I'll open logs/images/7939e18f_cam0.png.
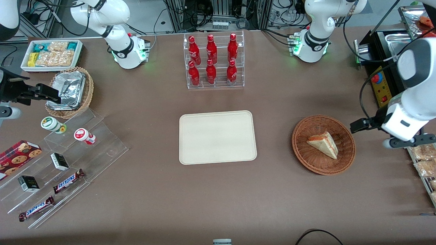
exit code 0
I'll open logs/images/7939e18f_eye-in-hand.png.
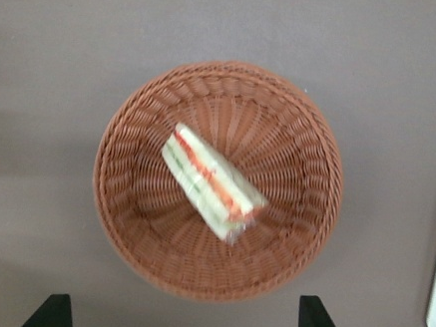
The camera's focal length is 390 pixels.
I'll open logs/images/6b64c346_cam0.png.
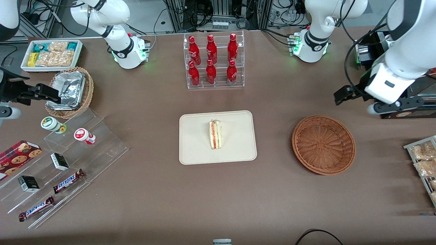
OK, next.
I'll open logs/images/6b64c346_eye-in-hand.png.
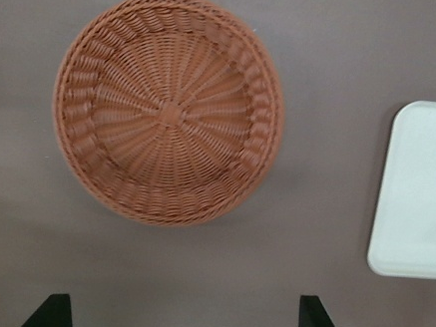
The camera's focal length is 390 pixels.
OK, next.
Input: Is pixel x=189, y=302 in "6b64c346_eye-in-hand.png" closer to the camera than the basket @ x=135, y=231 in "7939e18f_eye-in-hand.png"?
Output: No.
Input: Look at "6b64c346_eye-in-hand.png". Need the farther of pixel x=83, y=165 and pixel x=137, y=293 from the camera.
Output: pixel x=137, y=293
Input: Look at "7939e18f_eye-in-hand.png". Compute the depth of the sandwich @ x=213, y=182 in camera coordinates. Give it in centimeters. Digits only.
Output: 40.9
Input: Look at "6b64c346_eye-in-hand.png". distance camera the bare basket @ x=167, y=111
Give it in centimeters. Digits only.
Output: 53.0
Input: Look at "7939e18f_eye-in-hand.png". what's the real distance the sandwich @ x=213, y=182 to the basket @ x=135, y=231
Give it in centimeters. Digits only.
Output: 14.8
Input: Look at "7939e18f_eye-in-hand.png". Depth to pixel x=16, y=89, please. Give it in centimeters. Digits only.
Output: 48.9
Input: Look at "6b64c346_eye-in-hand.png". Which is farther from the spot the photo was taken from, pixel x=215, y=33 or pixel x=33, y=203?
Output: pixel x=33, y=203
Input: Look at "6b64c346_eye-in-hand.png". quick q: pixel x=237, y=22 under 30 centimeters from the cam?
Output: No.
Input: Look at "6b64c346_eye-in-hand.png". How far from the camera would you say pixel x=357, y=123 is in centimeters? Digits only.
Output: 55.4
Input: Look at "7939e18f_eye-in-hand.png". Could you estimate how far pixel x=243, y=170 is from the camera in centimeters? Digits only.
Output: 48.6
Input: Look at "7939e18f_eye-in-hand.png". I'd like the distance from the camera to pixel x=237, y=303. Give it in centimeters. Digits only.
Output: 54.6
